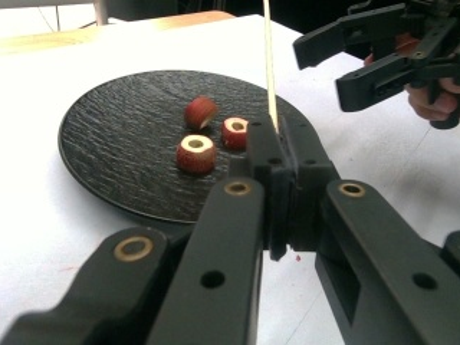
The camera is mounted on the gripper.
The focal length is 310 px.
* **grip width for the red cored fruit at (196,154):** 2.8 cm
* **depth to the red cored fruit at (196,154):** 22.9 cm
